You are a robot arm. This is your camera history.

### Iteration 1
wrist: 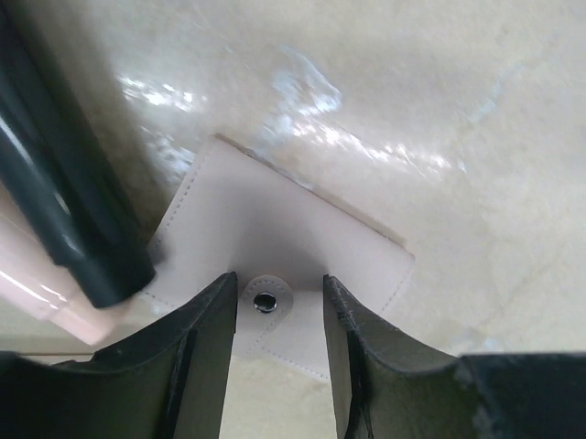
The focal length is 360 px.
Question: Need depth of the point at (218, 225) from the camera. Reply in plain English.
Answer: Close to 6.0 in.


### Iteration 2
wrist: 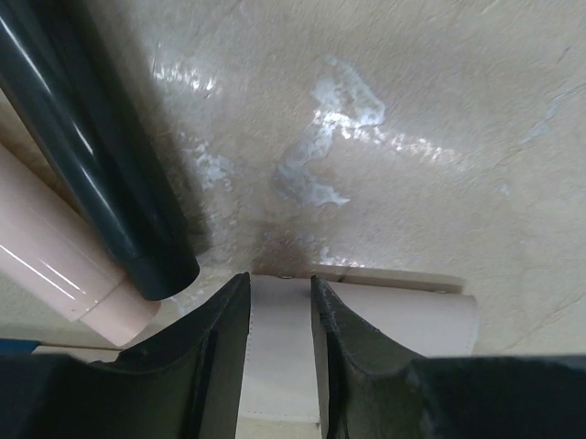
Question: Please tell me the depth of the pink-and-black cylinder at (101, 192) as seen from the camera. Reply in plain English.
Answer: The depth is 4.4 in.


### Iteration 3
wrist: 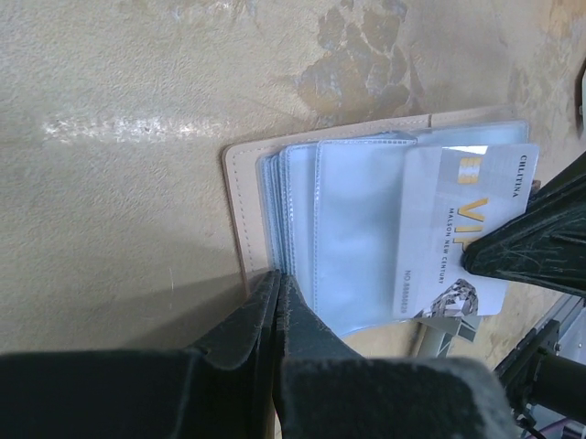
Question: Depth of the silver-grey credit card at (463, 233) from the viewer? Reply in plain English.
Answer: It's about 6.1 in away.

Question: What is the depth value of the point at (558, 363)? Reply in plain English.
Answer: The depth is 16.1 in.

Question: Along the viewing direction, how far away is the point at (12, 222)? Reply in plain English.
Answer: 3.7 in.


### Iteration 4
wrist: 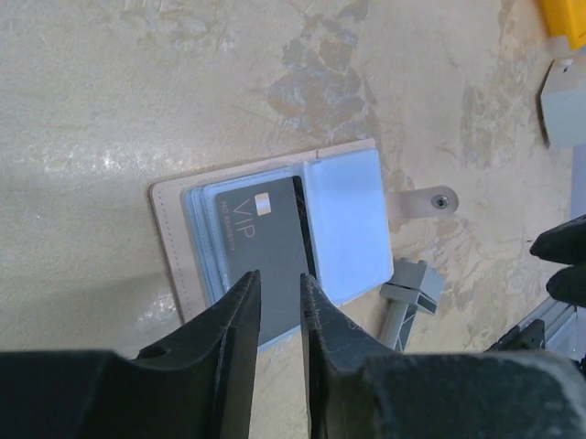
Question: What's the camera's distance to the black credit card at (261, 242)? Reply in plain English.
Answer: Close to 7.4 in.

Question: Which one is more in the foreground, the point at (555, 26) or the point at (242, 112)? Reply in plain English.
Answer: The point at (242, 112).

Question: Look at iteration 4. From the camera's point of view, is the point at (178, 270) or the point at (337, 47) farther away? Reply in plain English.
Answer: Probably the point at (337, 47).

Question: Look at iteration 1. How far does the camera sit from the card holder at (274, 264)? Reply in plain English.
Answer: Roughly 6.3 in.

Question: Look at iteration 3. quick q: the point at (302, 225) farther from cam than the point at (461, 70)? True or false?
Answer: false

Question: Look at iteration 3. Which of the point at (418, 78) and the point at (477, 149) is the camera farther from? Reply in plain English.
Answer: Probably the point at (418, 78).

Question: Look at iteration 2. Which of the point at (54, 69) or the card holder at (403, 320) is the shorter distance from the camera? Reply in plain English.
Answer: The point at (54, 69) is in front.

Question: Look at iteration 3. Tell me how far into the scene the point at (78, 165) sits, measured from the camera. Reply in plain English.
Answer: It's roughly 4.0 in from the lens.

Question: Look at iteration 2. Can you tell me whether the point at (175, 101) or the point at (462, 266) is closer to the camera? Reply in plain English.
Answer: Pretty sure it's the point at (175, 101).

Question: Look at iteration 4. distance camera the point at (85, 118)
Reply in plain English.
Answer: Maybe 5.6 in.

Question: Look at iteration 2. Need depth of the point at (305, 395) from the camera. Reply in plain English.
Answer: The depth is 6.9 in.

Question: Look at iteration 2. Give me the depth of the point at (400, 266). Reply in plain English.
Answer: About 6.5 in from the camera.

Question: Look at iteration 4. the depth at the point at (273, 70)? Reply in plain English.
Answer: 7.8 in, roughly.

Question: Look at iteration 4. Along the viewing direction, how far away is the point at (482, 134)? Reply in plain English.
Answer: Maybe 14.6 in.

